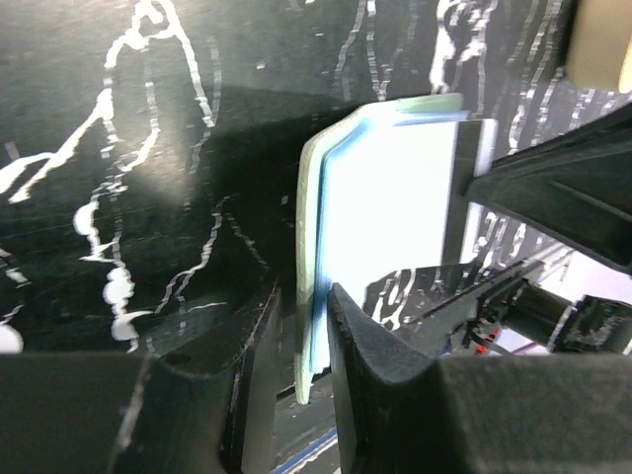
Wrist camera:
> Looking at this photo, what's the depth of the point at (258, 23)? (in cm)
12.3cm or so.
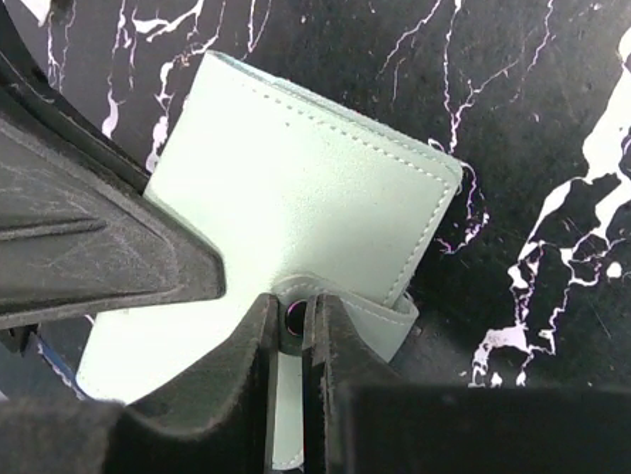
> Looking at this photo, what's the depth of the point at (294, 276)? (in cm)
14.8cm or so.
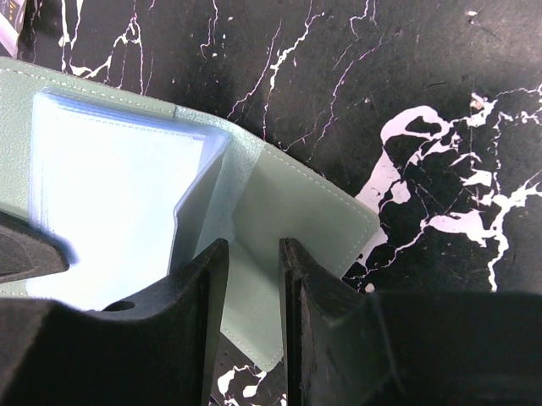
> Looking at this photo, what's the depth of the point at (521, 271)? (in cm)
10.9cm or so.
